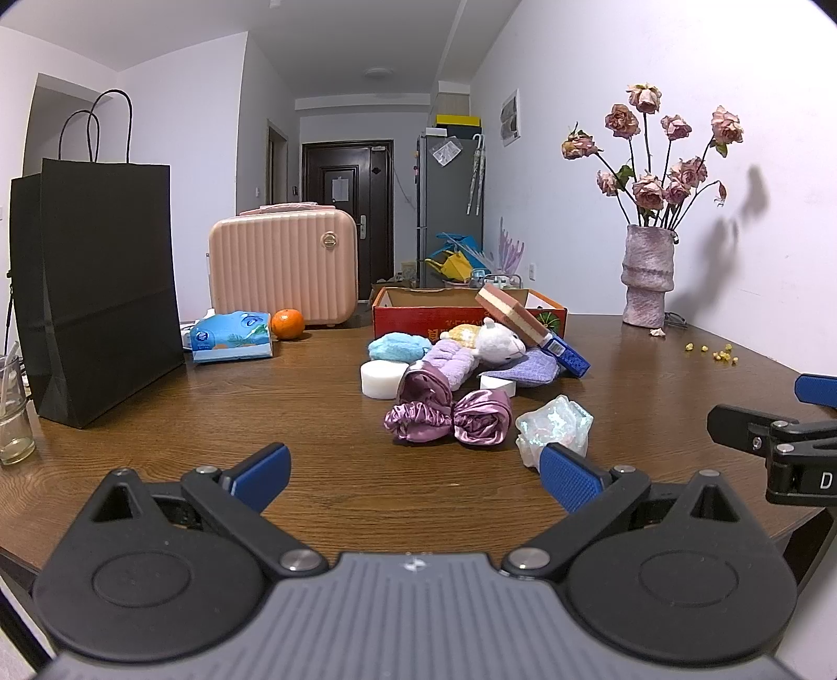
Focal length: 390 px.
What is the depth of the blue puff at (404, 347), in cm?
50.5
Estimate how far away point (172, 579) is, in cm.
4.6
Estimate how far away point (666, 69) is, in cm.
76.6
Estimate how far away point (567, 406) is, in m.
0.304
